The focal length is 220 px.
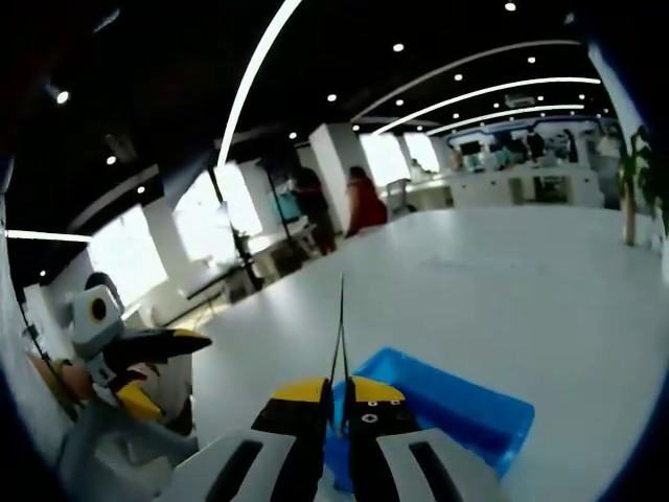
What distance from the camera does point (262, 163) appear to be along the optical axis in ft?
5.816

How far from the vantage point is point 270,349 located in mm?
391

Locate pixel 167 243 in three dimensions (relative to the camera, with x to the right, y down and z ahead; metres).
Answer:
(-3.110, -0.445, 3.197)

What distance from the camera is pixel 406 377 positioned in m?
0.204

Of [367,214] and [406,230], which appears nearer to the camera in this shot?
[406,230]

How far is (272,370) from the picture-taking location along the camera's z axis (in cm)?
32.8

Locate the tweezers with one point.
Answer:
(342,315)

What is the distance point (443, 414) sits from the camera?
161mm

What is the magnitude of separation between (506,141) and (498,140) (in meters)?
0.226

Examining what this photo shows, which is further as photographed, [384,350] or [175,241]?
[175,241]

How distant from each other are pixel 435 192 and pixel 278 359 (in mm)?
3046

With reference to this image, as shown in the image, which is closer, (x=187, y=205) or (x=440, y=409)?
(x=440, y=409)

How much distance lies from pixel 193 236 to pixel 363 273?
3.964 m

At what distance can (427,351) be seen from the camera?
0.262 meters

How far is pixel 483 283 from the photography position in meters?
0.344

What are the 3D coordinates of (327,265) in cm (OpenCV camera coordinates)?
(-3.2, -0.8, 77.6)

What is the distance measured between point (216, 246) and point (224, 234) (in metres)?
0.184

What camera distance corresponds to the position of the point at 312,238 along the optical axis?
244.2 centimetres
